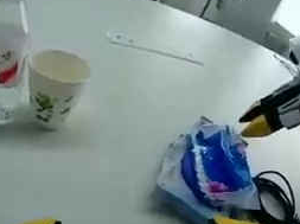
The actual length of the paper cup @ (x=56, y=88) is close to 4 inches.
